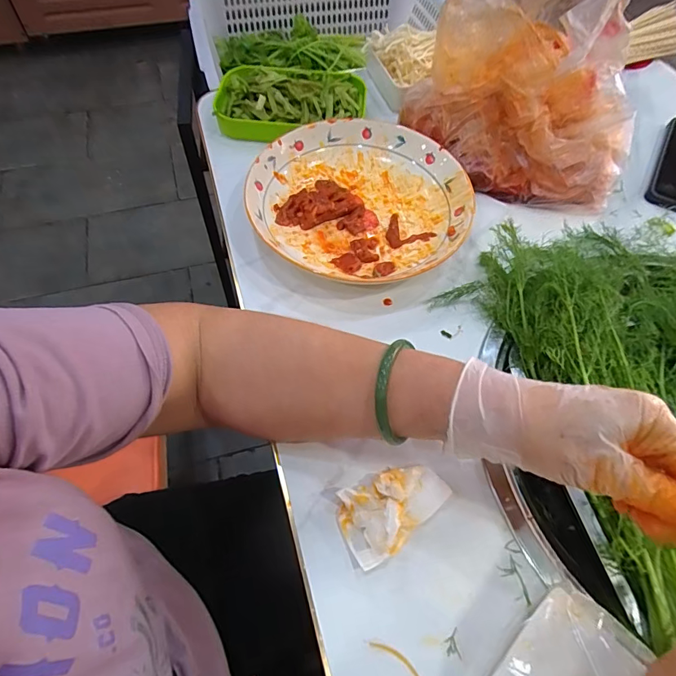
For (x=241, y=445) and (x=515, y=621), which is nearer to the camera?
(x=515, y=621)

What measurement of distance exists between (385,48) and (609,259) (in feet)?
1.191

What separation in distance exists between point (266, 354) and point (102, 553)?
15.1 centimetres

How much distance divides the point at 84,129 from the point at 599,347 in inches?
65.22

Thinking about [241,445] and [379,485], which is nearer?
[379,485]

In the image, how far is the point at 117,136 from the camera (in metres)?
1.406

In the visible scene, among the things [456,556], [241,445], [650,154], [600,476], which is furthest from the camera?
[241,445]

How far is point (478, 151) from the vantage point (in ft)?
1.620

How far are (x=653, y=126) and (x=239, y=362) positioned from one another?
2.009 ft

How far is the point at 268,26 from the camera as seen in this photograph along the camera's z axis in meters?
0.812

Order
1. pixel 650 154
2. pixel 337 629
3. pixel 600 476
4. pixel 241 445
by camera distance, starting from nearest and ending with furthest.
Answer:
pixel 600 476
pixel 337 629
pixel 650 154
pixel 241 445

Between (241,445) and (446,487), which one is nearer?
(446,487)

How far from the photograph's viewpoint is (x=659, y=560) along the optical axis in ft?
1.064

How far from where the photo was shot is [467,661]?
0.293 m

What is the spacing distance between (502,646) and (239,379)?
246mm

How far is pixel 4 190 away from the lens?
3.995ft

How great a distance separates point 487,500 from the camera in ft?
1.135

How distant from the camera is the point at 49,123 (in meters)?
1.359

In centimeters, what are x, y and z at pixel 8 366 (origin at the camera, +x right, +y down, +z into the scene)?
(-16.3, 1.4, 20.4)

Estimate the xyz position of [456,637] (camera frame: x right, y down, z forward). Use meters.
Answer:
(0.077, 0.198, 0.299)

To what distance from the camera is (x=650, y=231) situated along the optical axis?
1.541 ft

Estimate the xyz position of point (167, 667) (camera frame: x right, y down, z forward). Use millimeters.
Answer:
(-103, 198, 261)

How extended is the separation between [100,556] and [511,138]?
544 millimetres
